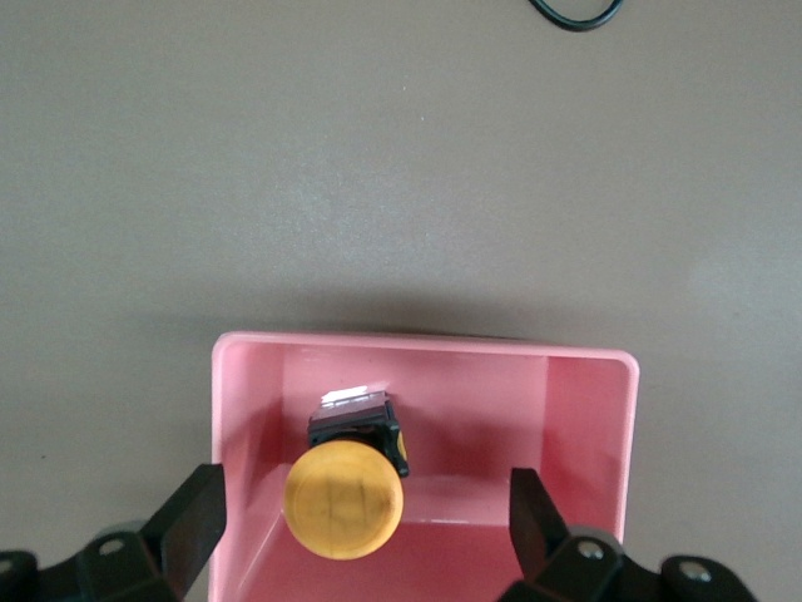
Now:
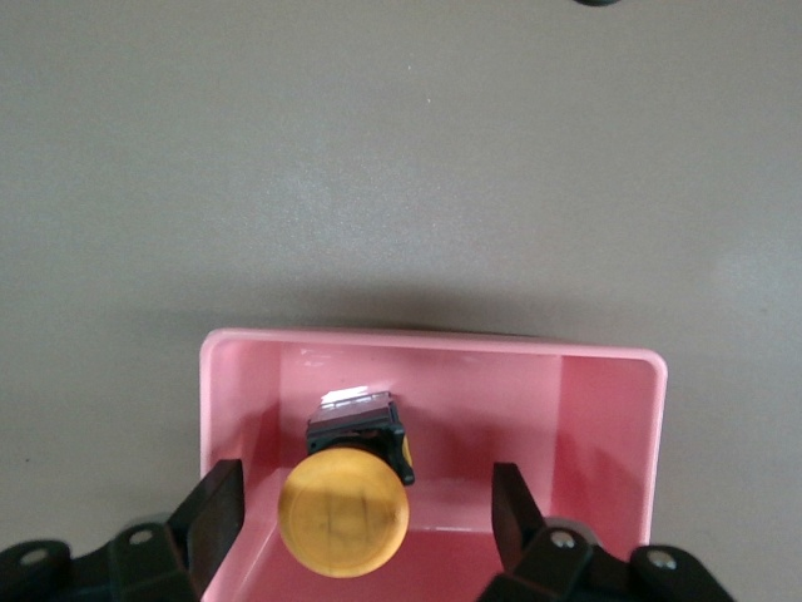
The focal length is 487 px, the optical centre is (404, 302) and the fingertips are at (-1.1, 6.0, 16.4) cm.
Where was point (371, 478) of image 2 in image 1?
[368, 468]
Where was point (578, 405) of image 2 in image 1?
[562, 403]
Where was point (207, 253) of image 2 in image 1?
[214, 262]
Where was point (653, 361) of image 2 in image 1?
[626, 361]
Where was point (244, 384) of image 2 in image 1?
[251, 384]
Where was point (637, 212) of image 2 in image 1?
[617, 223]
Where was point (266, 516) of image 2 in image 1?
[269, 507]
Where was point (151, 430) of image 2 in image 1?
[160, 429]
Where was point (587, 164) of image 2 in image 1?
[570, 178]
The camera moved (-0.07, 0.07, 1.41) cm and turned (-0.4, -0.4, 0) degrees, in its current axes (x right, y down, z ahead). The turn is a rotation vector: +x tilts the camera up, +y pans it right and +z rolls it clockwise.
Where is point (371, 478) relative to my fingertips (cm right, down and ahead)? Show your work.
Same point in image 1: (368, 468)
Lens distortion: small
Corrected for the turn = (368, 468) rotated by (0.4, 0.4, 0) degrees = (371, 464)
Parallax in y = 464 - 478 = -14 px
Pixels from centre = 464 - 302 = 162 px
Depth = (focal length * move down - pixels from centre * move ahead) / parallax = (487 * 0.07 - 162 * 1.41) / (-14) = (34.09 - 228.42) / (-14) = -194.33 / (-14) = 13.9 cm
Right of the camera = (x - centre x) * depth / focal length = (371 - 404) * 13.9 / 487 = -0.9 cm
Down from the camera = (y - centre y) * depth / focal length = (478 - 302) * 13.9 / 487 = 5.0 cm
From the fingertips = (right, down, depth) - fingertips = (-0.9, 5.0, 13.9) - (-1.1, 6.0, 16.4) = (0.2, -1.0, -2.5) cm
Between the fingers? maybe
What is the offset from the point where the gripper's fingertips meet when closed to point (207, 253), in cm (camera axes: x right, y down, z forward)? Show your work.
Same point in image 1: (214, 262)
Lens distortion: small
Corrected for the turn = (214, 262) rotated by (0.4, 0.4, 0) degrees = (218, 259)
Parallax in x = 218 - 207 = 11 px
Pixels from centre = 218 - 404 = -186 px
Depth = (focal length * move right - pixels from centre * move ahead) / parallax = (487 * (-0.07) - (-186) * 1.41) / 11 = (-34.09 - (-262.26)) / 11 = 228.17 / 11 = 20.7 cm
Right of the camera = (x - centre x) * depth / focal length = (207 - 404) * 20.7 / 487 = -8.4 cm
Down from the camera = (y - centre y) * depth / focal length = (253 - 302) * 20.7 / 487 = -2.1 cm
From the fingertips = (right, down, depth) - fingertips = (-8.4, -2.1, 20.7) - (-1.1, 6.0, 16.4) = (-7.3, -8.1, 4.3) cm
Between the fingers? no
